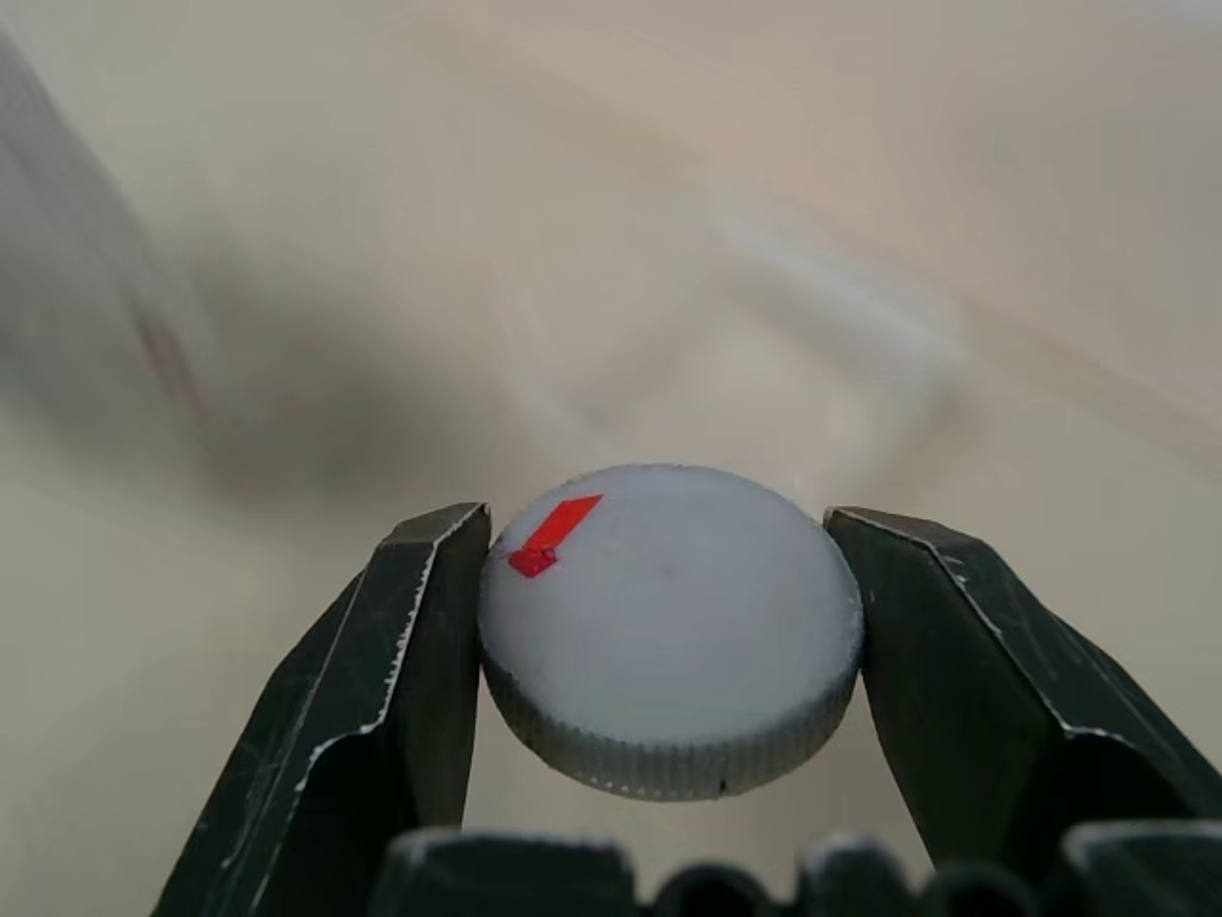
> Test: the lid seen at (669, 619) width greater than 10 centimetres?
Nope.
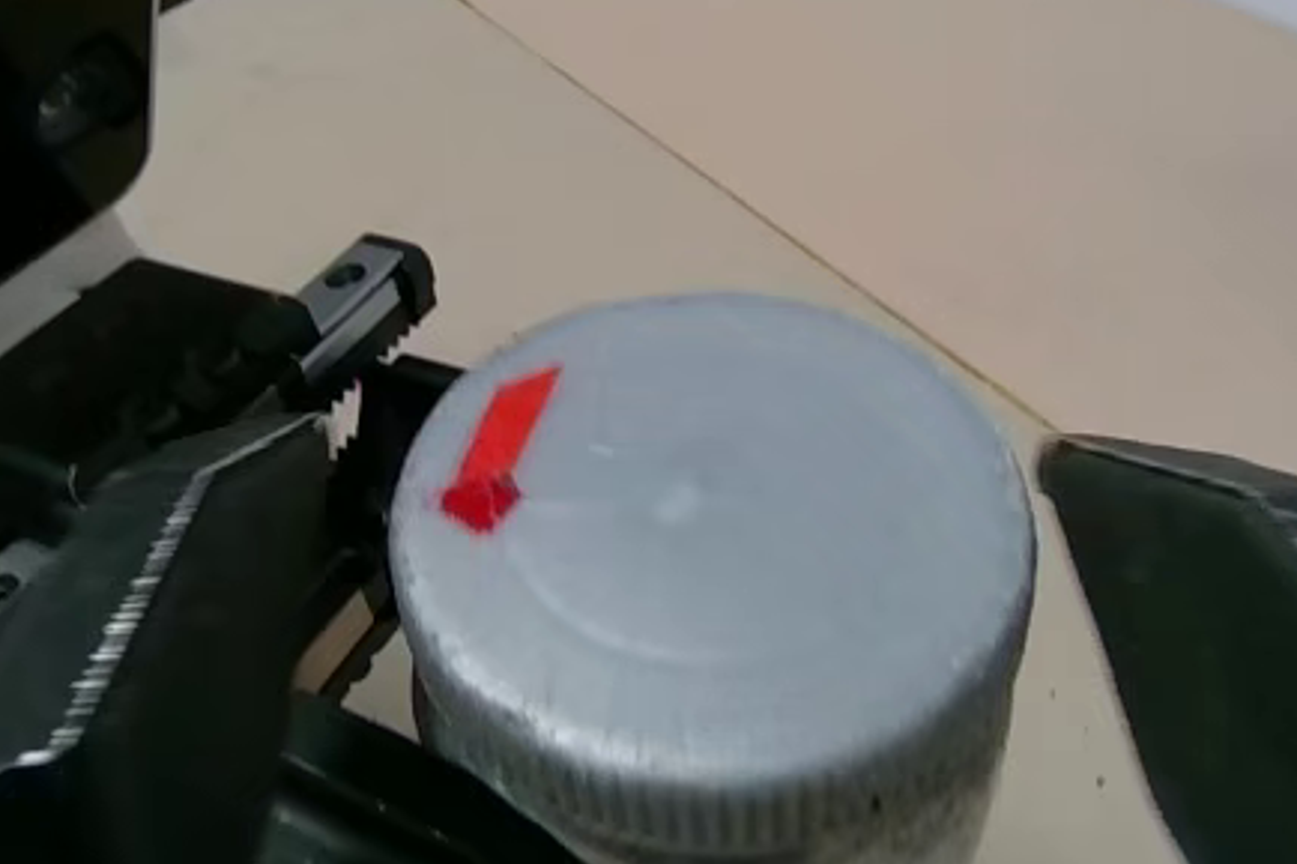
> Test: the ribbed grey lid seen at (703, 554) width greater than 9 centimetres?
Nope.
